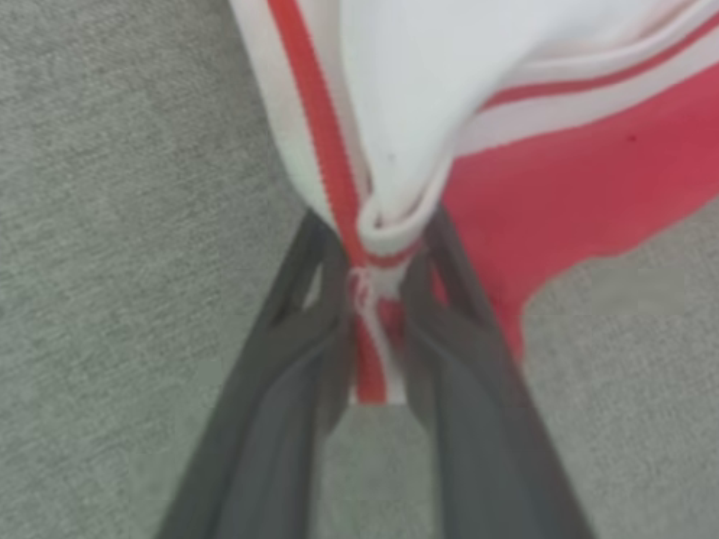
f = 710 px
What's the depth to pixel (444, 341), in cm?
7.9 centimeters, roughly.
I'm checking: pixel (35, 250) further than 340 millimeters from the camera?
no
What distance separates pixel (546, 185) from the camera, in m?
Looks like 0.158 meters.
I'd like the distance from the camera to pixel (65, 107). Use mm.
140 millimeters, roughly.
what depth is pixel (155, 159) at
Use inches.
Roughly 5.7 inches from the viewpoint.
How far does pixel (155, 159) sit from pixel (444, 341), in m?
~0.088 meters
